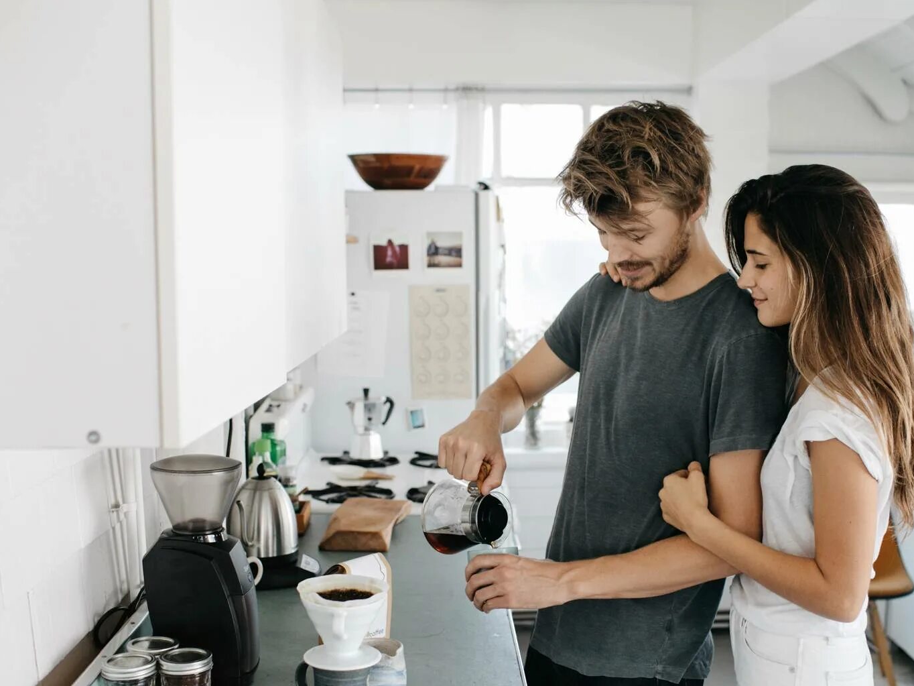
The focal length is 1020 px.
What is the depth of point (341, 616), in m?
1.48
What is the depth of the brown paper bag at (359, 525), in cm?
263.1
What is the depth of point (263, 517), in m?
2.26
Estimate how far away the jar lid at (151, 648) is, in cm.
159.9
